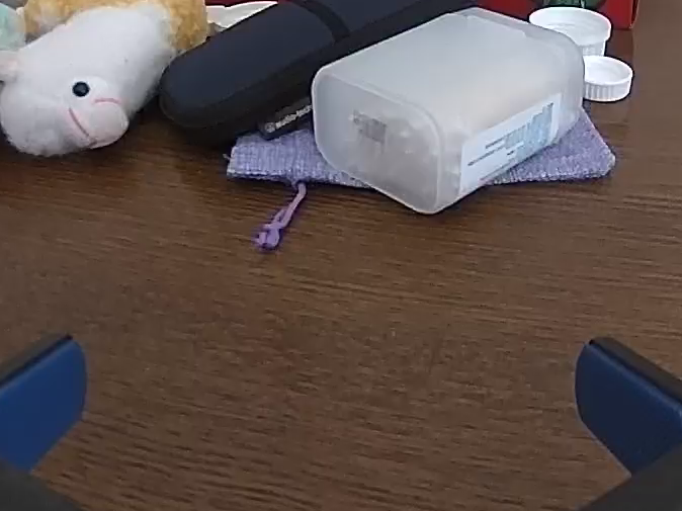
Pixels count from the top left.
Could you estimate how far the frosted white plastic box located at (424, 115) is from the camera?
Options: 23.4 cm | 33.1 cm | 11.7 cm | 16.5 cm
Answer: 23.4 cm
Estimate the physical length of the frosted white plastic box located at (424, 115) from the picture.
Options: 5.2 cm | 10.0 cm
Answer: 10.0 cm
